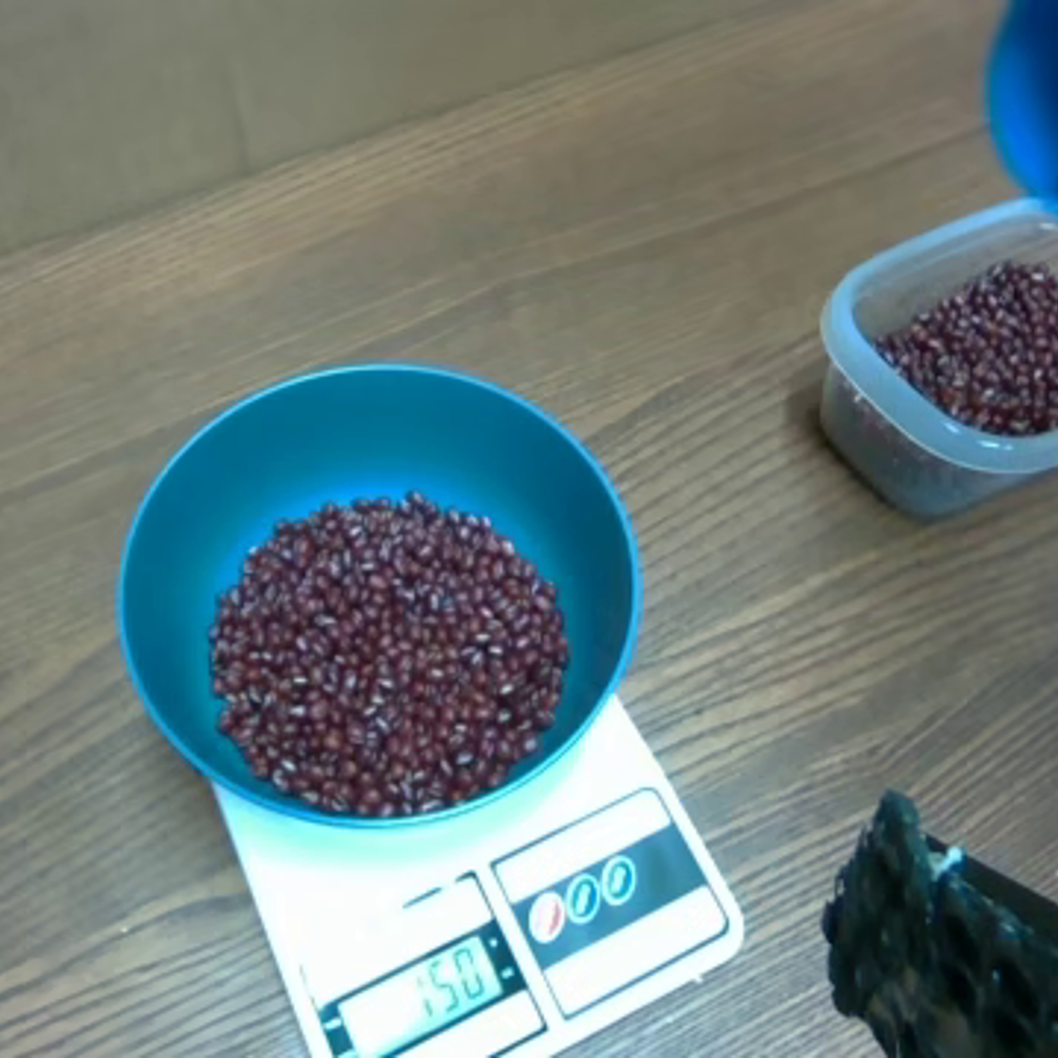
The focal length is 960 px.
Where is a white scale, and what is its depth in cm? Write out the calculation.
Position in the image: (483, 930)
Edge pixels: (275, 949), (704, 847)
Span in the image = sqrt((704 - 275)^2 + (949 - 847)^2) = 441 px
Physical span: about 15.6 cm
Distance from the camera = focal length * physical span / span in the image = 960 * 15.6 / 441 = 34.0 cm
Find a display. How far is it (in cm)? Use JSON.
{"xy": [445, 985], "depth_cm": 32.0}
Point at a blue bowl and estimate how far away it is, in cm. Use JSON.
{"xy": [374, 430], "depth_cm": 37.1}
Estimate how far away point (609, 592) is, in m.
0.324
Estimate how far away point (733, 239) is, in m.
0.537
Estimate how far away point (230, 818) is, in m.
0.349
